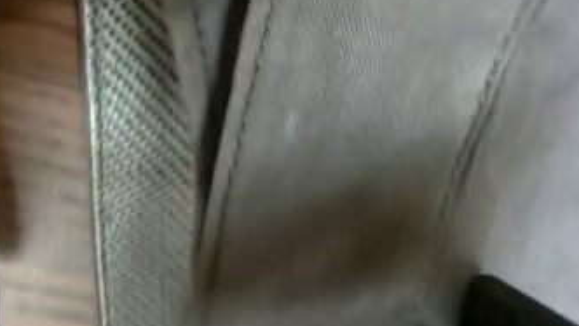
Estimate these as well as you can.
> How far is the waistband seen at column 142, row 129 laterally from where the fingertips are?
Maybe 1.4 centimeters to the left.
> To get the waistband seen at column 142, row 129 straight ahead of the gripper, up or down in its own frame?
Go up.
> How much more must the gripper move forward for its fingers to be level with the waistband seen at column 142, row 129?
Still 1.3 centimeters.
